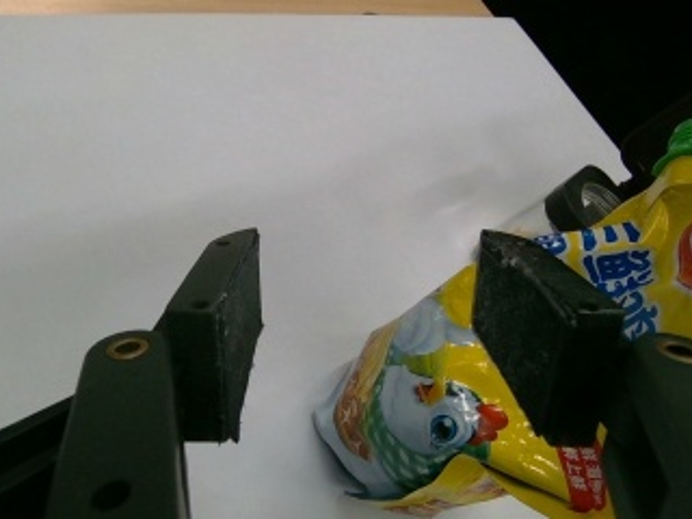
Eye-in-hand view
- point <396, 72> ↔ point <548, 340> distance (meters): 0.380
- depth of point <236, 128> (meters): 0.290
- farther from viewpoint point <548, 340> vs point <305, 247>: point <305, 247>
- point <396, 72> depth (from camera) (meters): 0.413
